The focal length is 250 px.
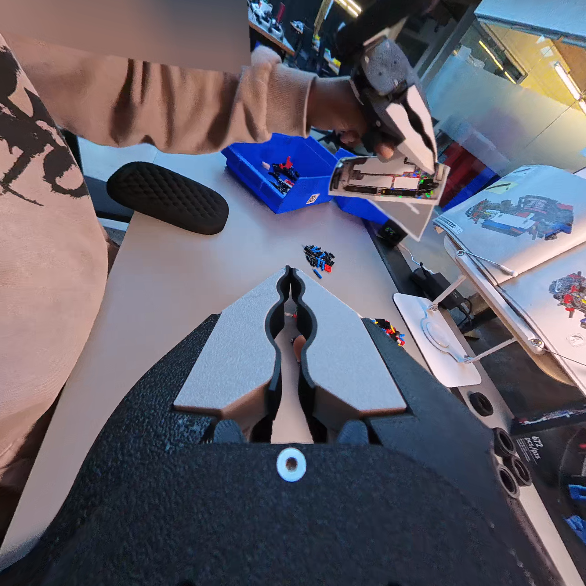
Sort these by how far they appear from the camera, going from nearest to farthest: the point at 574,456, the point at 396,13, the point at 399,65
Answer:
the point at 396,13 < the point at 399,65 < the point at 574,456

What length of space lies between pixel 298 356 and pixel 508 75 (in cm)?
619.1

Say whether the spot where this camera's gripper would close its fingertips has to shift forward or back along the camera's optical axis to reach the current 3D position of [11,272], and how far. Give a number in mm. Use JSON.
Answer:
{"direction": "forward", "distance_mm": 43}

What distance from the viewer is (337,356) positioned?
7.8cm

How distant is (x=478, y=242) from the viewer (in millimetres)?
463

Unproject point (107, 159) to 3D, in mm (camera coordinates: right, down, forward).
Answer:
(-438, -316, 582)

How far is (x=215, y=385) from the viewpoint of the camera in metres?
0.069

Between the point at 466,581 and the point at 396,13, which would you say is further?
the point at 396,13

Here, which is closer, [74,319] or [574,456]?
[74,319]

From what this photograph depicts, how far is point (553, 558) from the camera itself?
35.0 cm

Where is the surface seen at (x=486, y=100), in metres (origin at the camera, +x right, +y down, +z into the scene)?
(3.193, -3.163, 4.047)

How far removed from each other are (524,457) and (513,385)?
83.35 inches

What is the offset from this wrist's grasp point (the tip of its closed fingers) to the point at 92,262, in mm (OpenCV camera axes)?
(-220, -19, 116)

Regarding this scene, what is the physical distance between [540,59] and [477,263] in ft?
18.933

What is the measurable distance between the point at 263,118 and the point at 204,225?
18.4 cm

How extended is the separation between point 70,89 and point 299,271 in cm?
36.7

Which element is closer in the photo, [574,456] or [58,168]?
[58,168]

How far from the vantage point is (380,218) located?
0.810 m

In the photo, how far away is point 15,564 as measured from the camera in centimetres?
15.5

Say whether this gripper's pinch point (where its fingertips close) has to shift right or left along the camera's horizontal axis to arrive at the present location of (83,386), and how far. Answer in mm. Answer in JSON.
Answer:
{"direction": "left", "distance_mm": 196}

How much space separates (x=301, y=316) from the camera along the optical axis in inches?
4.13

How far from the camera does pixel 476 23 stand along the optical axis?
14.581 ft

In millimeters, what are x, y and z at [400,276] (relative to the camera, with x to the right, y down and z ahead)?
(294, -46, 674)

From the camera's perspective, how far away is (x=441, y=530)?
0.042 metres

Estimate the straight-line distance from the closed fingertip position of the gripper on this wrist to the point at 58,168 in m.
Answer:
0.256

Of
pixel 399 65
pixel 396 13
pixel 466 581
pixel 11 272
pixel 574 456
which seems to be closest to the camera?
pixel 466 581

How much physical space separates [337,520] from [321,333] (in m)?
0.052
